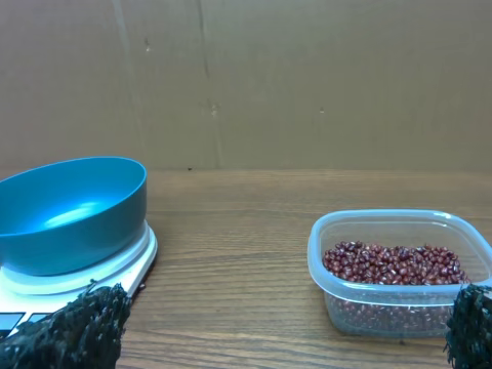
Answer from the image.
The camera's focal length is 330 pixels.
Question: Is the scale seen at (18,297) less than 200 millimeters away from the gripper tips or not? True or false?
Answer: false

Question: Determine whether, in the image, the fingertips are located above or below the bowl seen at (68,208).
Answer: below

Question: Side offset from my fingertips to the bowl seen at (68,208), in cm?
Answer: left: 28 centimeters

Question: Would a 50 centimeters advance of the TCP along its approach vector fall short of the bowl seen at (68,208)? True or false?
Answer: false

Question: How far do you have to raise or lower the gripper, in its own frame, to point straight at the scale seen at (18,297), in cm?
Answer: down: 16 centimeters

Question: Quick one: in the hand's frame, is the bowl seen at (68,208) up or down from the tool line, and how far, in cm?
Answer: down: 13 centimeters

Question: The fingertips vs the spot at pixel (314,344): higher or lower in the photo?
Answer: higher

